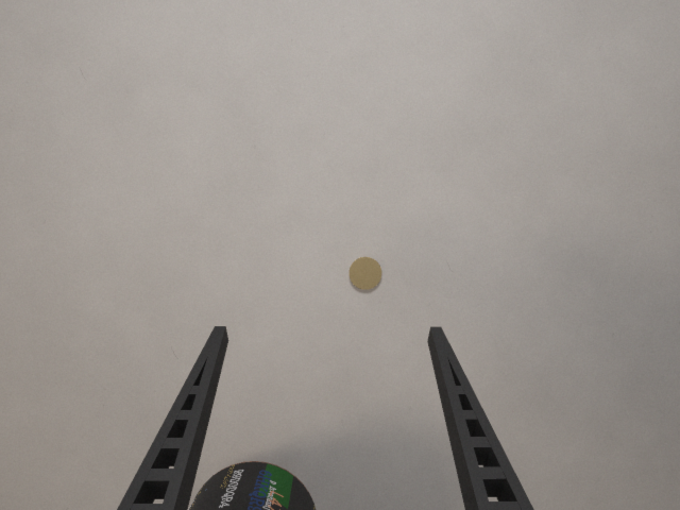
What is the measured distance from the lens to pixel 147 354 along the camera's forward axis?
24.6 centimetres

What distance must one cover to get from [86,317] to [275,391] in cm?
11.7

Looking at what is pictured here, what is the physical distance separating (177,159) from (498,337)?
0.697 feet

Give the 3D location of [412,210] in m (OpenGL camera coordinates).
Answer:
(0.042, 0.026, -0.246)

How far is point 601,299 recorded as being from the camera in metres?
0.249

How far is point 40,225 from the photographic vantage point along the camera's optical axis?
243 mm

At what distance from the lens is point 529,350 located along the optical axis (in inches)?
9.82

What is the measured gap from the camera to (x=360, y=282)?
24.5 centimetres

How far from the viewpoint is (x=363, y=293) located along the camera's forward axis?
9.72 inches

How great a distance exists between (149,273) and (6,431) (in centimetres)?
12.3

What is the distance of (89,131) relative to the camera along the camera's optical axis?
242 millimetres

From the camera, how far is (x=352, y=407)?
248mm

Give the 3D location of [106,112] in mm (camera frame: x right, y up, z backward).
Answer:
(-133, 81, -242)

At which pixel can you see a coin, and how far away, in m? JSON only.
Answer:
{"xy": [364, 273], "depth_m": 0.245}

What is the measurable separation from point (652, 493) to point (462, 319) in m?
0.155
